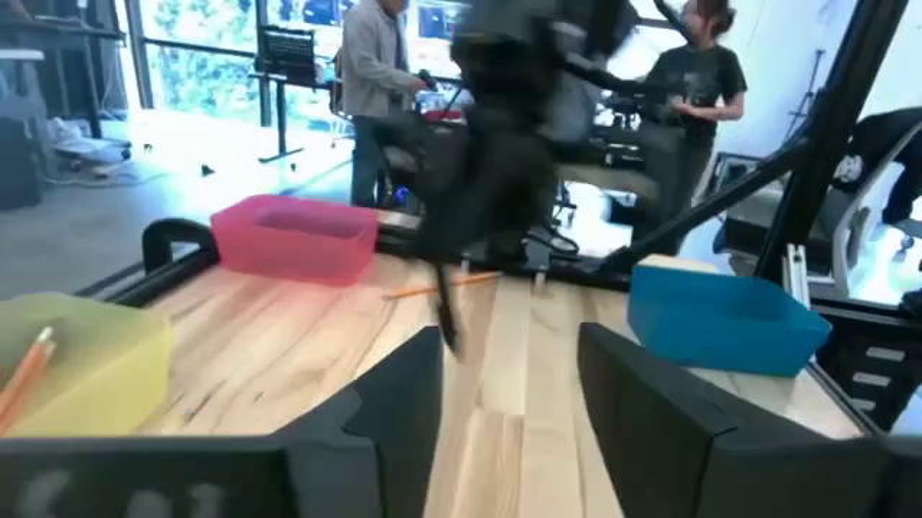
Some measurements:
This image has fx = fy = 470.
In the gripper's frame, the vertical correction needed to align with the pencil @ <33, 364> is 13.2 centimetres down.
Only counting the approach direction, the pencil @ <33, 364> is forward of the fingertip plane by 19.9 centimetres.
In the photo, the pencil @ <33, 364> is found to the left of the gripper.
